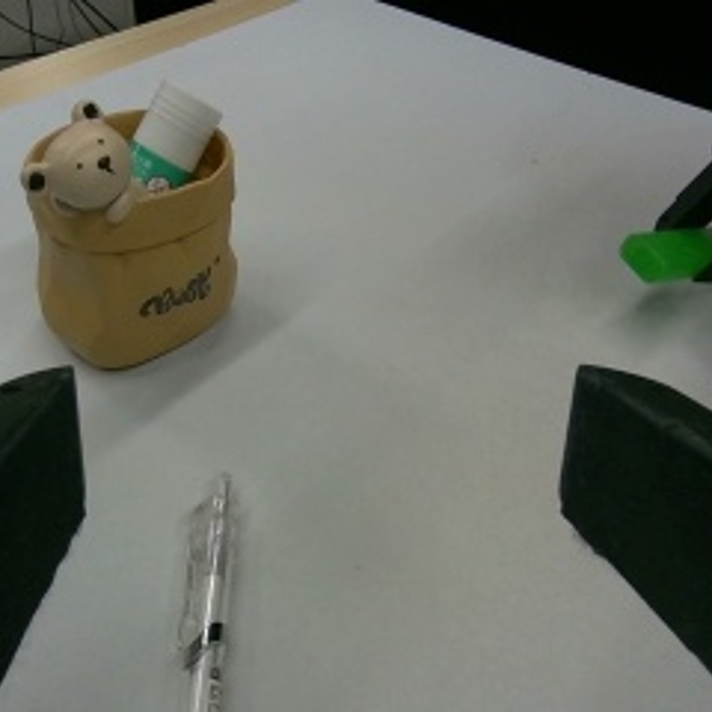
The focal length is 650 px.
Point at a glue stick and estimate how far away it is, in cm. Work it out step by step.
Position in the image: (179, 123)
Edges: (141, 128), (197, 156)
Span in the image = √((197 - 141)² + (156 - 128)²) = 63 px
Actual span ≈ 2.3 cm
Distance = focal length · actual span / span in the image = 650 · 2.3 / 63 = 23.7 cm
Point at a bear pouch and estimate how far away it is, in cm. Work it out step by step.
Position in the image: (140, 274)
Edges: (39, 294), (228, 230)
Span in the image = √((228 - 39)² + (294 - 230)²) = 200 px
Actual span ≈ 8.0 cm
Distance = focal length · actual span / span in the image = 650 · 8.0 / 200 = 26.0 cm
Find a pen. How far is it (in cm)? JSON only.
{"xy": [206, 630], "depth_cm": 19.1}
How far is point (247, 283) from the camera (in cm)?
31.0
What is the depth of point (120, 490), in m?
0.229
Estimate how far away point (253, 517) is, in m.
0.225
